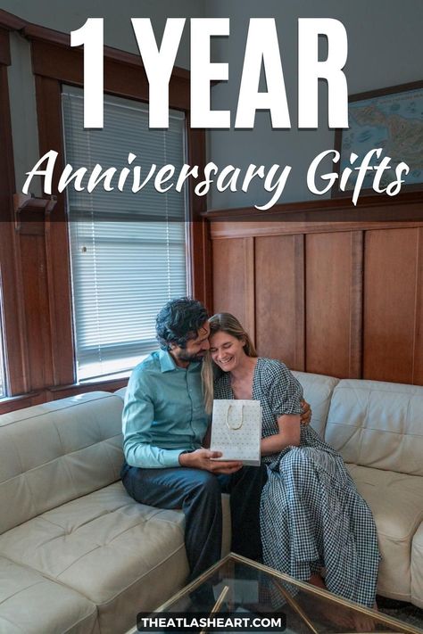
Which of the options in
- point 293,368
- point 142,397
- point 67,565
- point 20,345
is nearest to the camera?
point 67,565

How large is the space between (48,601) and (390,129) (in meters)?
2.45

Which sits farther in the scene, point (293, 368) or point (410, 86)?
point (293, 368)

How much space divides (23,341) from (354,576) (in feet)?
5.71

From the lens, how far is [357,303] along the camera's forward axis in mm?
2688

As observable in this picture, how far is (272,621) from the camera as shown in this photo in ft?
4.81

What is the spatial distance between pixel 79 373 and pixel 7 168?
3.50 ft

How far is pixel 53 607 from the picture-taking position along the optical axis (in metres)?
1.40

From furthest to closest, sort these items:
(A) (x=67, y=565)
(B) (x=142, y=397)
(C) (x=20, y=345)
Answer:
(C) (x=20, y=345) > (B) (x=142, y=397) > (A) (x=67, y=565)

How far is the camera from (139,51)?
9.34 ft

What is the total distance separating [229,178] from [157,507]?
209cm

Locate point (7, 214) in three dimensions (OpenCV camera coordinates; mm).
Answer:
(-950, -478, 2412)

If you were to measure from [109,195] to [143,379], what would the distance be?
4.05 feet

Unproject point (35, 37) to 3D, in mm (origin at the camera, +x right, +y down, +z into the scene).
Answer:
(-822, -1307, 2414)

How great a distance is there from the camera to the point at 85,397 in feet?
7.73

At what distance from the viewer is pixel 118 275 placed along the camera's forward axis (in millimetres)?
2887

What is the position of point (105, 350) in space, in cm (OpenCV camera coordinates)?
(-58, 19, 285)

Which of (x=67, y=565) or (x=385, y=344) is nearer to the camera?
(x=67, y=565)

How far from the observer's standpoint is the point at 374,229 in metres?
2.60

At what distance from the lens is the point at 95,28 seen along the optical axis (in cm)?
265

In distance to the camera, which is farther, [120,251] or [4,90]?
[120,251]

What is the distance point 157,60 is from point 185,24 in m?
0.37

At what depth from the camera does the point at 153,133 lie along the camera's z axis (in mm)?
3000
